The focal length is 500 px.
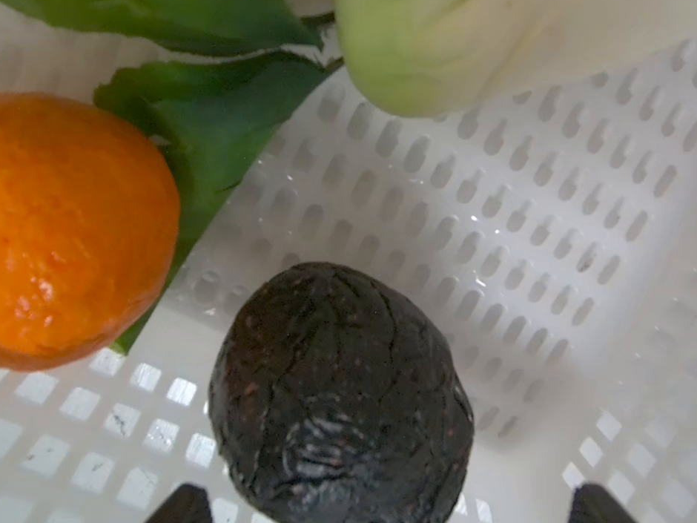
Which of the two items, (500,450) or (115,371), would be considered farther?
(500,450)

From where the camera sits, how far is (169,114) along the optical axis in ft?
0.387

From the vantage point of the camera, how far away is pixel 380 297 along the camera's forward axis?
0.121 meters

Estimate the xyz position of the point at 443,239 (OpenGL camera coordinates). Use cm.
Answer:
(3.1, 0.7, -15.8)

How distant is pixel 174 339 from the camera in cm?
16.5

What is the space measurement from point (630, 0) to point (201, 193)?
0.108 meters

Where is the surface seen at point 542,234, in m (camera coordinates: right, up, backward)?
(0.065, 0.009, -0.159)

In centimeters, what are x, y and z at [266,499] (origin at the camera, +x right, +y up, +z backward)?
(-1.7, -4.8, -11.3)

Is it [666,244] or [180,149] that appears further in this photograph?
[666,244]

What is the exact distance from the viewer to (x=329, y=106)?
0.143 m

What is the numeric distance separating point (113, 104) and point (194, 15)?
4.7 cm

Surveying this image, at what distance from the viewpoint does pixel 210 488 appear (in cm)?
14.5

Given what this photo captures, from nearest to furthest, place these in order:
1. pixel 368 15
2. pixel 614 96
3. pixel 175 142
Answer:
pixel 368 15 → pixel 175 142 → pixel 614 96

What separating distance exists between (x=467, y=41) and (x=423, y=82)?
1.2cm

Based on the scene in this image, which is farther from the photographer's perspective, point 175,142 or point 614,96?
point 614,96

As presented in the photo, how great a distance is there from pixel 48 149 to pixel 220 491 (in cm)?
9.5

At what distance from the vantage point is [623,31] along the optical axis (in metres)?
0.098

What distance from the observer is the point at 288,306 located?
0.114 m

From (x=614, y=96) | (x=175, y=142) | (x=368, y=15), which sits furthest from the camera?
(x=614, y=96)

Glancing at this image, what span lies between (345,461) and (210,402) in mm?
36

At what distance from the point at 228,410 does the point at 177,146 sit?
0.195 ft

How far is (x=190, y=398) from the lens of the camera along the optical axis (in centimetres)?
16.2

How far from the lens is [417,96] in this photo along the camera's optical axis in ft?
0.339
